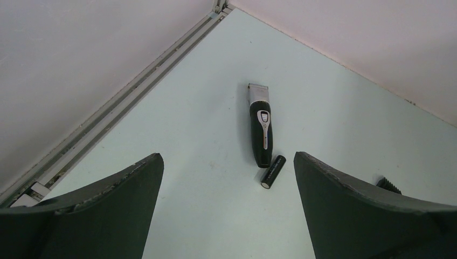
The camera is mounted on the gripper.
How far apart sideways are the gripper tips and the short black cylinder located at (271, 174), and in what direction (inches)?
It's 2.9 in right.
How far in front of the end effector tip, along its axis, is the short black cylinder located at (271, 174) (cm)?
About 11.5 cm, forward only.
